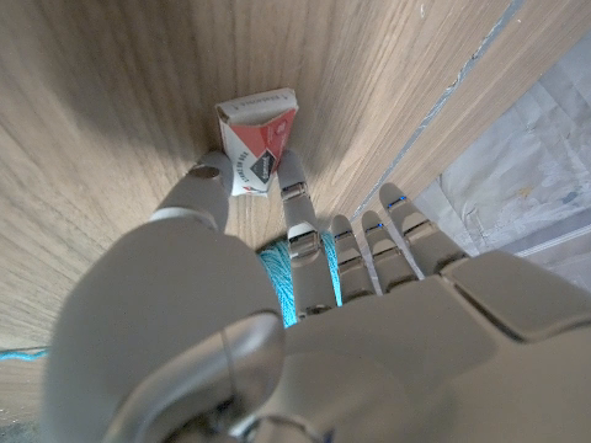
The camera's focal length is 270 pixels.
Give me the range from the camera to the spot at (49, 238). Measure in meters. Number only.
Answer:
0.132
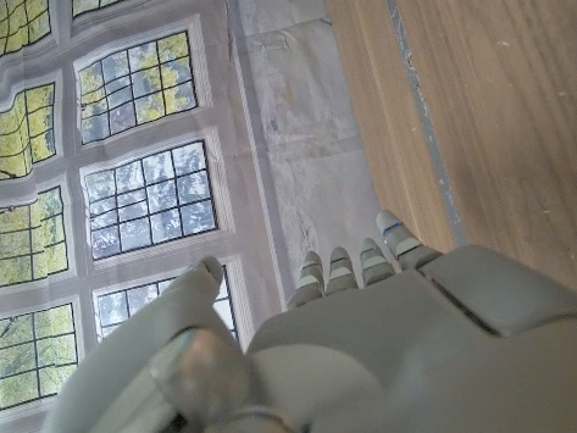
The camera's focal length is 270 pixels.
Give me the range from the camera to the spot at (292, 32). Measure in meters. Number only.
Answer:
0.557
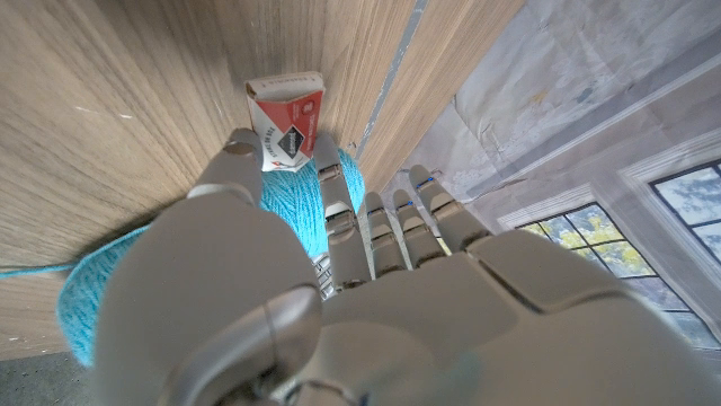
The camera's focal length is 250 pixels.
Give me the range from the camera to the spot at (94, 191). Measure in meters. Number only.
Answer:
0.165
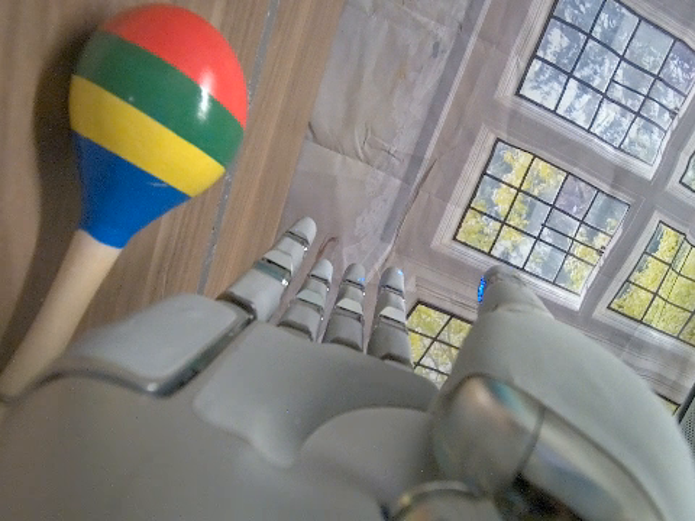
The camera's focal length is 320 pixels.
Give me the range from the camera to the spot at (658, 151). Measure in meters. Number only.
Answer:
0.522
